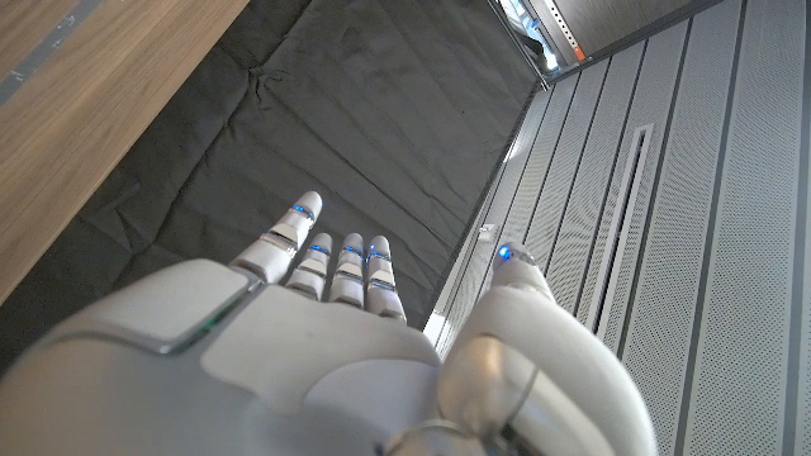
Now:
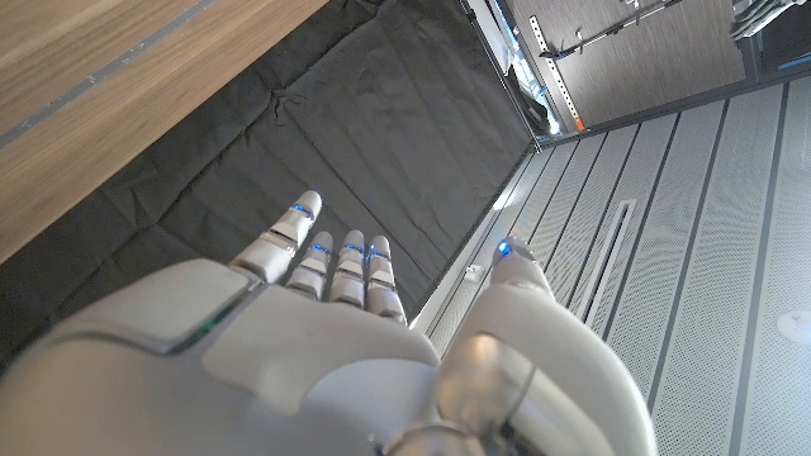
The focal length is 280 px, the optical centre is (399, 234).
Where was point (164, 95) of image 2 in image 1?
[123, 90]
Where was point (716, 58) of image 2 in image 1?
out of view
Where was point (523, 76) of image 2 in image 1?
[513, 11]
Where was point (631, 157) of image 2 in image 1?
[642, 79]
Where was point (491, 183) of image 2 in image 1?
[499, 133]
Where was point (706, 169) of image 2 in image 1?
[729, 74]
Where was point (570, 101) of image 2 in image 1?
[567, 30]
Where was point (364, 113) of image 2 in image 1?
[354, 79]
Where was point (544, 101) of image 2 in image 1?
[538, 36]
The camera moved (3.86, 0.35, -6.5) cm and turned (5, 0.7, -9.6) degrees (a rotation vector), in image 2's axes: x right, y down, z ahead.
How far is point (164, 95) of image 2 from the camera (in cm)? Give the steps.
Match in image 1: (123, 90)
Lens distortion: small, but non-square pixels can throw off triangulation
Depth by eye ≈ 44.6 cm
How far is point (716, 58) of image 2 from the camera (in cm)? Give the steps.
Match in image 1: out of view, so can't triangulate
Depth by eye ≈ 151.3 cm
